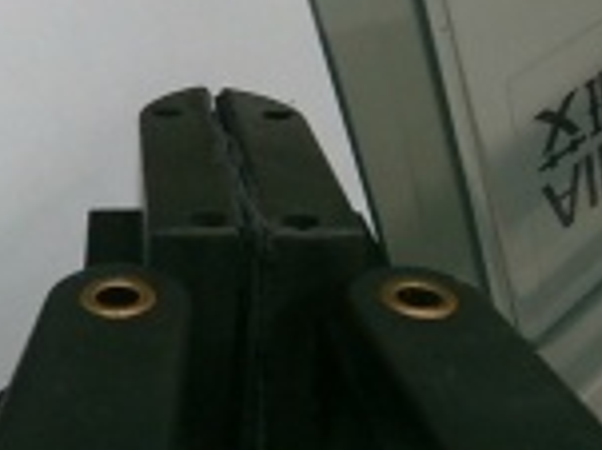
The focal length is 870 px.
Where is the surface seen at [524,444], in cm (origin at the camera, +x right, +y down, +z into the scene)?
(1.5, 1.5, 6.3)

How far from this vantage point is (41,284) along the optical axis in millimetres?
136

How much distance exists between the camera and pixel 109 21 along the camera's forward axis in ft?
0.55

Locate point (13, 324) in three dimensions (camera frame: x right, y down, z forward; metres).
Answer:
(-0.045, 0.016, 0.131)

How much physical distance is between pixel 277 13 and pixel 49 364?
0.407 feet

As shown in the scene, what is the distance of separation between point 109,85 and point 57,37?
0.01m

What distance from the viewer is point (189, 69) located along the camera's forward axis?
0.538 ft

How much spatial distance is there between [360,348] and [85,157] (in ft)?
0.29

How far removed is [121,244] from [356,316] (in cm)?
2.9

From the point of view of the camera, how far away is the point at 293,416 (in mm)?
85

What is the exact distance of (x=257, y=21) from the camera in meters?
0.17

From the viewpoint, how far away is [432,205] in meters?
0.11

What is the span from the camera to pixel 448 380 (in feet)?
0.23

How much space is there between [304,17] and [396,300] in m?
0.11

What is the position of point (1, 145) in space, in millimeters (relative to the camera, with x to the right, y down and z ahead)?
(-53, -14, 147)

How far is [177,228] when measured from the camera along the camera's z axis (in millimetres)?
82

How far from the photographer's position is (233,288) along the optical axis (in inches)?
3.27
